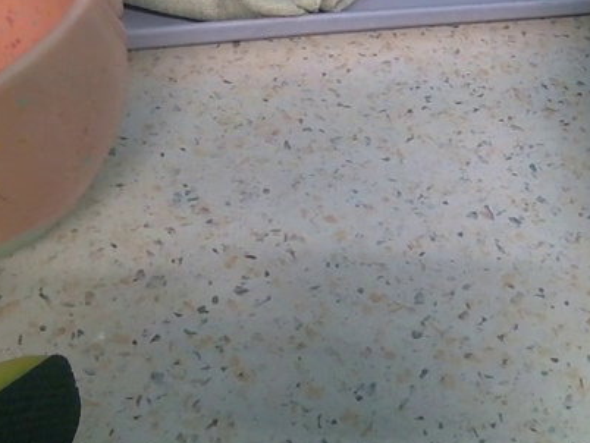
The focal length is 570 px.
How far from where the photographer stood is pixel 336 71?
0.738 feet

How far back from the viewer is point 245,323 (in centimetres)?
16.8

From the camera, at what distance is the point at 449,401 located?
15.7 centimetres

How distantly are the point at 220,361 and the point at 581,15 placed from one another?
224mm

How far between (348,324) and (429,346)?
0.079 ft

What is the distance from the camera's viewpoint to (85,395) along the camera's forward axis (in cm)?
15.7

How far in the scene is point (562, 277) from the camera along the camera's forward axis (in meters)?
0.18

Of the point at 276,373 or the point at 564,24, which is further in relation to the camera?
the point at 564,24

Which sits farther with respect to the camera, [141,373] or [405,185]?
[405,185]

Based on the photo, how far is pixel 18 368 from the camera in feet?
0.29

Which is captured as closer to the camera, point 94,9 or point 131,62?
point 94,9

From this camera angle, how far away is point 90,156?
0.16 metres

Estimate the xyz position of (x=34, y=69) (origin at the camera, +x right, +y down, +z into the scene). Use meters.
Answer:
(-0.055, -0.032, 0.122)

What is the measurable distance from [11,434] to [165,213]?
0.11m

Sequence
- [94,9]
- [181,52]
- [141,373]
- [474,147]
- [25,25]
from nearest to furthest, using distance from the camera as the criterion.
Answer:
[94,9], [141,373], [25,25], [474,147], [181,52]

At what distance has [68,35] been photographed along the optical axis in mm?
127

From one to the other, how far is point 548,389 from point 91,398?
0.12 meters

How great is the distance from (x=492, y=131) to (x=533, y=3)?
76 mm

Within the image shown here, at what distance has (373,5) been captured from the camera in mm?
245

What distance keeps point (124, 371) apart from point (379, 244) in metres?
0.08

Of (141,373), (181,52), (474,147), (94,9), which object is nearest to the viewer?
(94,9)

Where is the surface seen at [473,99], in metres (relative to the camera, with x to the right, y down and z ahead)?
(0.071, -0.049, 0.219)

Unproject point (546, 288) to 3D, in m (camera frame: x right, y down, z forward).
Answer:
(0.079, 0.021, 0.176)
